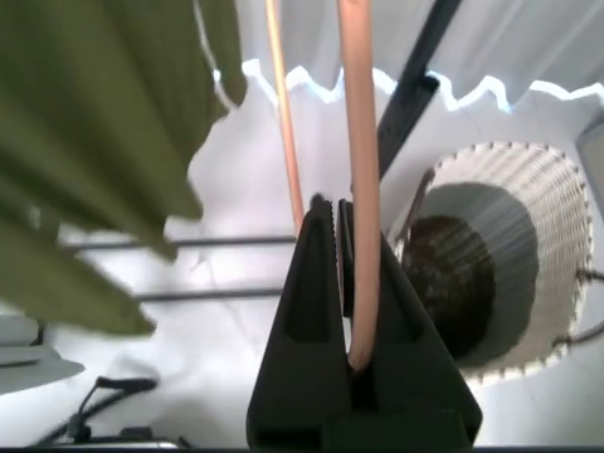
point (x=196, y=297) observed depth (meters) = 1.053
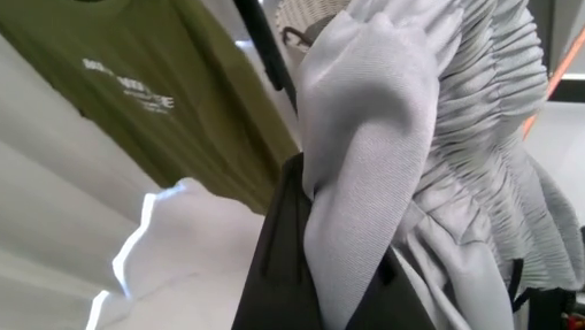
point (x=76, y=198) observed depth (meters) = 1.110
